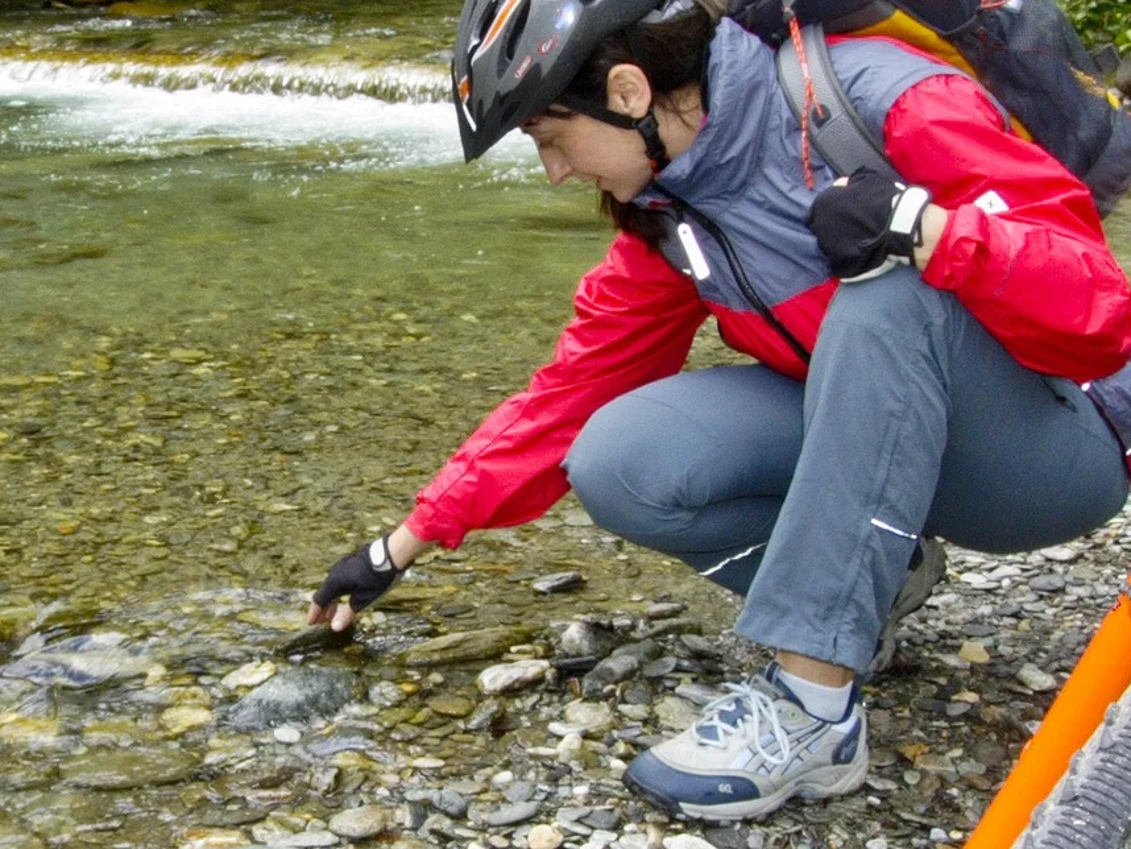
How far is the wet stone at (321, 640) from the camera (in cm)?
350.6
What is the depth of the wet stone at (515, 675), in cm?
327.7
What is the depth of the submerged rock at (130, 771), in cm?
303.7
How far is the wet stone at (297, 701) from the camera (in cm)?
324.2
